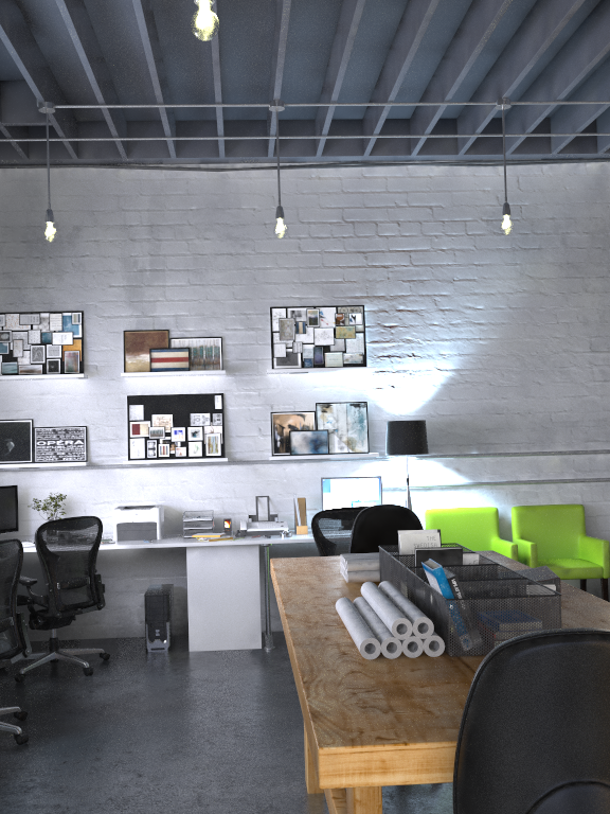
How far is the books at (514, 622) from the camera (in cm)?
264.5
